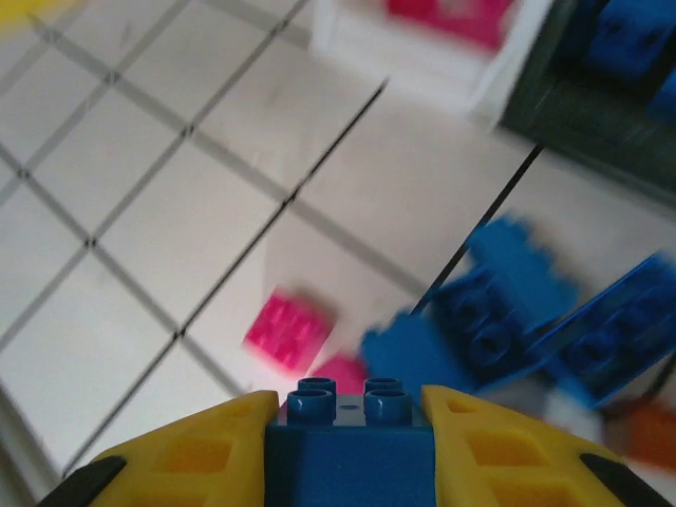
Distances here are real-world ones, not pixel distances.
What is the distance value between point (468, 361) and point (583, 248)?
83 mm

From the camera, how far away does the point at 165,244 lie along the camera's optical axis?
261 mm

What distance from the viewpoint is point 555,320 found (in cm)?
17.3

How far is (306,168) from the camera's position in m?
0.25

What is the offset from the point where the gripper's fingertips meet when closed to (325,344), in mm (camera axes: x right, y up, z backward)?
(-8, -10, -122)

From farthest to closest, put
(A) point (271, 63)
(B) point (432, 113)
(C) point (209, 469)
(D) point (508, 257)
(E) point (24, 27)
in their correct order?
(E) point (24, 27), (A) point (271, 63), (B) point (432, 113), (D) point (508, 257), (C) point (209, 469)

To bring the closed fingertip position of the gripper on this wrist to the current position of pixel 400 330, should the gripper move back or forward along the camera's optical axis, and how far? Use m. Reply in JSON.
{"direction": "forward", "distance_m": 0.084}

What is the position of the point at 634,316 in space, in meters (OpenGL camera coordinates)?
(0.119, -0.023, -0.166)

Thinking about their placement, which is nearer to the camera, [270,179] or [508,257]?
[508,257]

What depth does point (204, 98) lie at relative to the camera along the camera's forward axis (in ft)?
0.96

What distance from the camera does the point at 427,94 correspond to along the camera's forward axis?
0.712ft

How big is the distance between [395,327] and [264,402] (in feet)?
0.34

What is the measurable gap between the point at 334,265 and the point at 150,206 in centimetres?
13.5

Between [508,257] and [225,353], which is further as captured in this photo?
[225,353]

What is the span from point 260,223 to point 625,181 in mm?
186

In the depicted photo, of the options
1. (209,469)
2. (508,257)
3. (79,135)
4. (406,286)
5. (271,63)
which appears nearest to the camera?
(209,469)

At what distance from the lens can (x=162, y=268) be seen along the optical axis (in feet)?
0.84

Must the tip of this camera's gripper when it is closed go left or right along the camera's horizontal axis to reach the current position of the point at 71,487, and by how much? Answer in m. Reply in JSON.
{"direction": "left", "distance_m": 0.038}

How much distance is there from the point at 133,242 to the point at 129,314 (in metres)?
0.05

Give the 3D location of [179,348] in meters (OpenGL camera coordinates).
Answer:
(-0.089, -0.051, -0.235)

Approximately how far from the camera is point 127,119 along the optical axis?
305 millimetres

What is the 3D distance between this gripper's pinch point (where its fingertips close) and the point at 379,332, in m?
0.09

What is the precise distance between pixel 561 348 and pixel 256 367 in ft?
0.48

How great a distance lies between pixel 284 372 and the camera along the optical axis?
0.20 metres

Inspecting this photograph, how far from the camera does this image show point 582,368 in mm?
166

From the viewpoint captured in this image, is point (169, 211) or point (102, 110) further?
point (102, 110)

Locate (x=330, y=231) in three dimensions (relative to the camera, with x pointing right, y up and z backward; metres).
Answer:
(-0.004, 0.015, -0.236)
